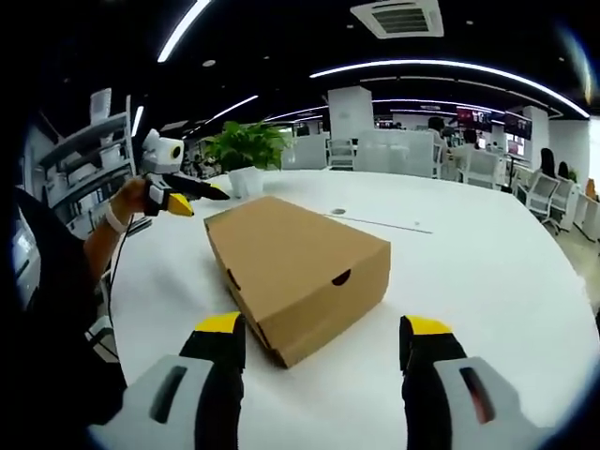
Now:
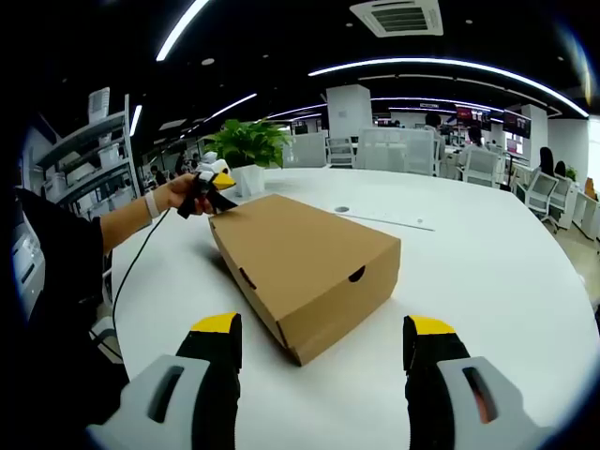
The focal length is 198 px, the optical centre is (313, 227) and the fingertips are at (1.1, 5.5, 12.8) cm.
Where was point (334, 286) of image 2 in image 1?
[318, 289]
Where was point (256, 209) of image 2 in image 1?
[249, 211]
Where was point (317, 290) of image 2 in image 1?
[301, 292]
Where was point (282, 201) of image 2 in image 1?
[275, 202]
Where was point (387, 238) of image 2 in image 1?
[376, 241]
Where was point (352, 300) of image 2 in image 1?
[340, 303]
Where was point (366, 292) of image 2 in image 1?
[354, 295]
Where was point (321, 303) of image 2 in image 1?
[306, 305]
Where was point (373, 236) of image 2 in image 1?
[363, 239]
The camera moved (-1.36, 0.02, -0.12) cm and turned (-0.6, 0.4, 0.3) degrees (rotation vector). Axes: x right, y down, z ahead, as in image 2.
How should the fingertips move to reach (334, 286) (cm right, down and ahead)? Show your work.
Same point in image 1: (318, 289)
Lens distortion: small
Corrected for the turn = (318, 289) rotated by (0.6, -0.4, -0.3) degrees = (317, 287)
Parallax in x = 317 - 334 = -17 px
Pixels from centre = 317 - 313 = 4 px
Depth = (focal length * move right - pixels from centre * move ahead) / parallax = (198 * (-1.36) - 4 * (-0.12)) / (-17) = (-269.28 - (-0.48)) / (-17) = -268.8 / (-17) = 15.8 cm
Right of the camera ≈ 1.7 cm
Down from the camera ≈ 4.9 cm
From the fingertips = (right, down, depth) - fingertips = (1.7, 4.9, 15.8) - (1.1, 5.5, 12.8) = (0.6, -0.6, 3.0) cm
Would closing now pinch that exact spot? no
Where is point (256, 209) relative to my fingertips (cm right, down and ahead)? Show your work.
Same point in image 1: (249, 211)
Lens distortion: small
Corrected for the turn = (249, 211) rotated by (0.6, -0.4, -0.3) degrees = (247, 209)
Parallax in x = 247 - 256 = -9 px, too small to triangulate
Estimated depth ≈ 34.1 cm
Right of the camera ≈ -10.2 cm
Down from the camera ≈ -3.2 cm
From the fingertips = (right, down, depth) - fingertips = (-10.2, -3.2, 34.1) - (1.1, 5.5, 12.8) = (-11.3, -8.7, 21.3) cm
Would closing now pinch that exact spot? no
